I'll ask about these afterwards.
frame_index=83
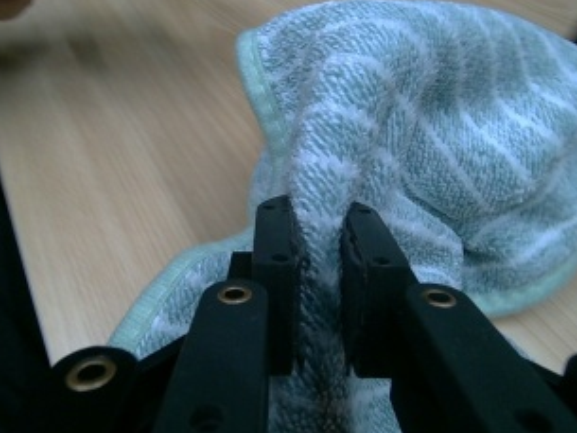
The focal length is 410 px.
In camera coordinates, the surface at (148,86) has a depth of 22 cm.
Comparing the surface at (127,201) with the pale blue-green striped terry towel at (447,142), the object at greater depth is the surface at (127,201).
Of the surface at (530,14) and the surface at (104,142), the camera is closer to the surface at (104,142).
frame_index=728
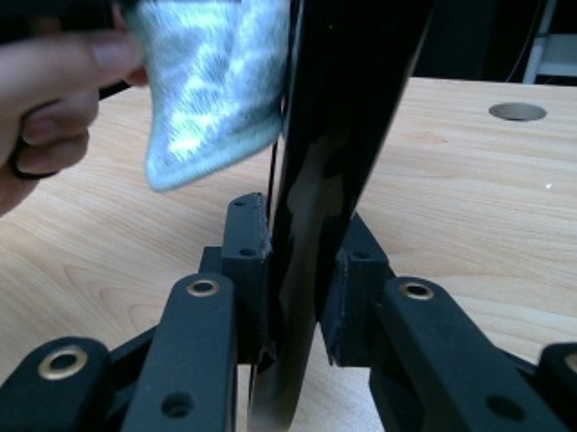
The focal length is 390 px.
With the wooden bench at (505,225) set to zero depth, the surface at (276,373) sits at -17 cm.
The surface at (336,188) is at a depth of 7 cm.
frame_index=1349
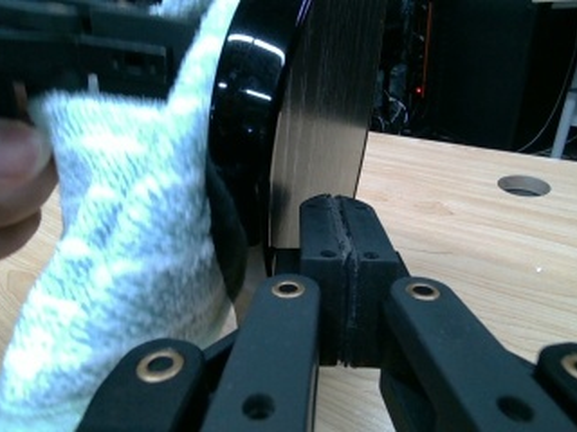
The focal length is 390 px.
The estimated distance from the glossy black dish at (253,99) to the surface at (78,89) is 6 cm.
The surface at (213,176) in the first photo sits 18 cm from the camera.
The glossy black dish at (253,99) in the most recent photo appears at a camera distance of 8 cm.
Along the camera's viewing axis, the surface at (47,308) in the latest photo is 9 cm out.
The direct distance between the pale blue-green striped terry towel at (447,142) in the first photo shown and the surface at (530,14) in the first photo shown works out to 21 cm.
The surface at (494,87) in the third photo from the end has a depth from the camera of 15 cm.
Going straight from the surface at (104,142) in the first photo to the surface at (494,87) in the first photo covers 17 cm.
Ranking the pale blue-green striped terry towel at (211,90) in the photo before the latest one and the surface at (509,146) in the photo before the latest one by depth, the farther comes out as the surface at (509,146) in the photo before the latest one.
